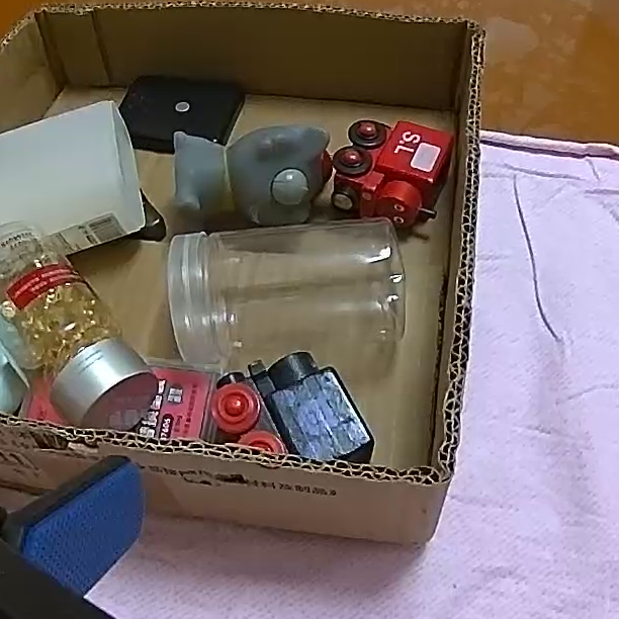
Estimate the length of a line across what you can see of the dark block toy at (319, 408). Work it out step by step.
Actual span ≈ 3.1 cm
Endpoints: (277, 433), (349, 392)
Span in pixels = √((349 - 277)² + (433 - 392)²) = 83 px
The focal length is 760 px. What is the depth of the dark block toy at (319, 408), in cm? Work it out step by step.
Distance from the camera = focal length × actual span / span in pixels = 760 × 3.1 / 83 = 28.4 cm
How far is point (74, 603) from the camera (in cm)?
6.8
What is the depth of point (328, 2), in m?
0.49
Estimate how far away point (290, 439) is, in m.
0.27
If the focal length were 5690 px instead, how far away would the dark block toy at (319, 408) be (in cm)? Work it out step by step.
Distance from the camera = focal length × actual span / span in pixels = 5690 × 3.1 / 83 = 212.5 cm
